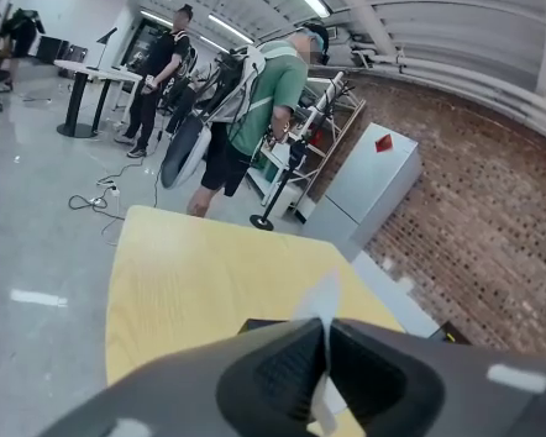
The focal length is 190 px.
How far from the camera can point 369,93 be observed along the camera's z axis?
2158mm

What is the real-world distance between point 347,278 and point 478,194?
176.0 centimetres

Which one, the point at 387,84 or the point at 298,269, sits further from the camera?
the point at 387,84

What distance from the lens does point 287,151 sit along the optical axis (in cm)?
243.5

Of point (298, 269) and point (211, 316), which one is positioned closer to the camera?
point (211, 316)

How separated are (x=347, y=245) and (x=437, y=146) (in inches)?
57.48

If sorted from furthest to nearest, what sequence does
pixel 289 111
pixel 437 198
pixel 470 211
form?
1. pixel 437 198
2. pixel 470 211
3. pixel 289 111

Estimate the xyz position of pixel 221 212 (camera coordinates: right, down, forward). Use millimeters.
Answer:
(-533, -59, 1973)

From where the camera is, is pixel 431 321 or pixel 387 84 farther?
pixel 387 84

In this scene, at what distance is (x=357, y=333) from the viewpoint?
0.072m

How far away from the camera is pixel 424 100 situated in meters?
1.533

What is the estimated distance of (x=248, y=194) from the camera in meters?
2.695

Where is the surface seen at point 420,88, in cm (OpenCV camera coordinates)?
(171.6, -168.8, 157.4)

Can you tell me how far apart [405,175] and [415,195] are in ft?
1.314

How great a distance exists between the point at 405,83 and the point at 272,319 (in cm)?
296.3

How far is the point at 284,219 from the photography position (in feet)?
8.226

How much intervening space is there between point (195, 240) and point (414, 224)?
1.958 meters

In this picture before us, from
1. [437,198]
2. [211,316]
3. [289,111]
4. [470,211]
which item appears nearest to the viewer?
[211,316]

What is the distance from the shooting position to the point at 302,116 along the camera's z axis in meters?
2.858

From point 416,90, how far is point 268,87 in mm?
2107

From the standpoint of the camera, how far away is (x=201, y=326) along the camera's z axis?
22.2 cm

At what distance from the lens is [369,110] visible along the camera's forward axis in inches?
83.96

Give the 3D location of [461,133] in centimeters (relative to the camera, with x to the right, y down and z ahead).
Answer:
(185.0, -92.4, 119.7)
